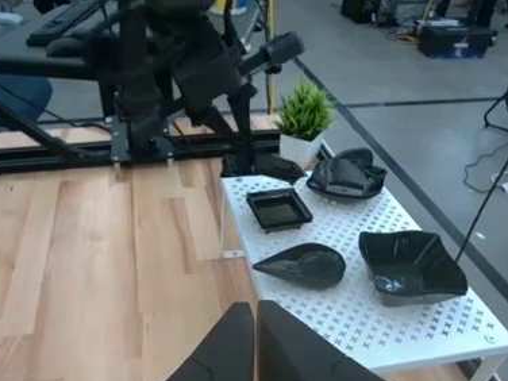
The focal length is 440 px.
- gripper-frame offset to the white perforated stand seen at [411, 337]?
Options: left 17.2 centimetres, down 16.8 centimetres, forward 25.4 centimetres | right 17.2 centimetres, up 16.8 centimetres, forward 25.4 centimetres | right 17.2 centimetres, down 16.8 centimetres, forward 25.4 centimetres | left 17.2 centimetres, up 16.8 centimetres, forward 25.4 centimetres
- right 17.2 centimetres, down 16.8 centimetres, forward 25.4 centimetres
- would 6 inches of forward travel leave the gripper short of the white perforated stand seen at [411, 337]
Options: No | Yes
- Yes
